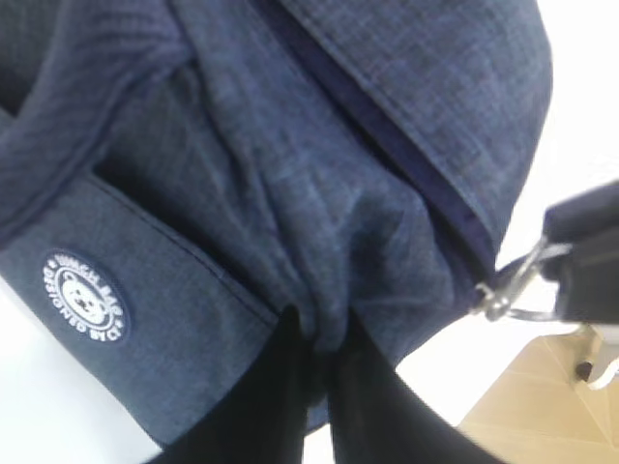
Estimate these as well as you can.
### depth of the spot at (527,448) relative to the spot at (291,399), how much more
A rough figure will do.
Roughly 1.13 metres.

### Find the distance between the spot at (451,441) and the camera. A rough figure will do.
Roughly 0.07 metres.

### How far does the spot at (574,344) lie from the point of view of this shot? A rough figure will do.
Roughly 1.36 metres.

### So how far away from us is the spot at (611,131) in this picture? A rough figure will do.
Roughly 0.46 metres.

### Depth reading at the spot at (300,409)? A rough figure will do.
Roughly 0.08 metres.

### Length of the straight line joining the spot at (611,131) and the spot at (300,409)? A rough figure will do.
Roughly 0.49 metres.

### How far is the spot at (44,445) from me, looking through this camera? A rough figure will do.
Roughly 0.23 metres.

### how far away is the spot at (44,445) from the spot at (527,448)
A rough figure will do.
Roughly 1.29 metres.

